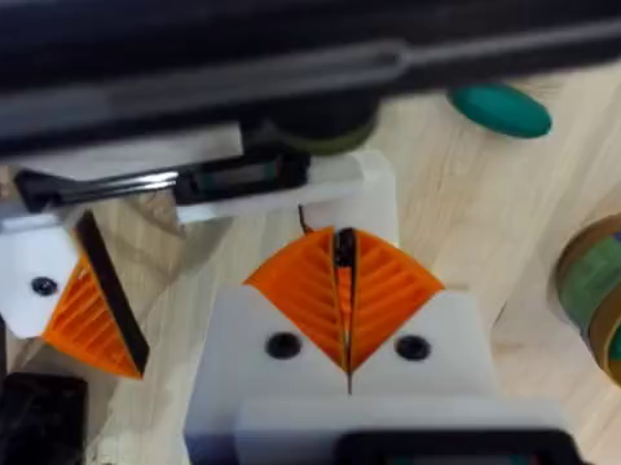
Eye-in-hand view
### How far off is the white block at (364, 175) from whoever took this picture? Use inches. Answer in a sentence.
The distance from the camera to the white block at (364, 175) is 8.1 in.

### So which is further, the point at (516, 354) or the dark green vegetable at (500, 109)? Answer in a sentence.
Between the point at (516, 354) and the dark green vegetable at (500, 109), the greater distance from the camera belongs to the point at (516, 354).

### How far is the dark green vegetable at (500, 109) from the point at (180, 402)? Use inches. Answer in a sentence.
As the crow flies, the dark green vegetable at (500, 109) to the point at (180, 402) is 15.9 in.

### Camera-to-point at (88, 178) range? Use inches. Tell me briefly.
The point at (88, 178) sits 7.4 in from the camera.

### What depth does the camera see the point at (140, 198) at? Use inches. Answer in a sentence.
The estimated depth of the point at (140, 198) from the camera is 15.0 in.

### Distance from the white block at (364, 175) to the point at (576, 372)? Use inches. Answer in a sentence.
Measured point to point, the point at (576, 372) and the white block at (364, 175) are 18.1 in apart.

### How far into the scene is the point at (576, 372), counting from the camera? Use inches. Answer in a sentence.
From the look of it, the point at (576, 372) is 20.5 in from the camera.

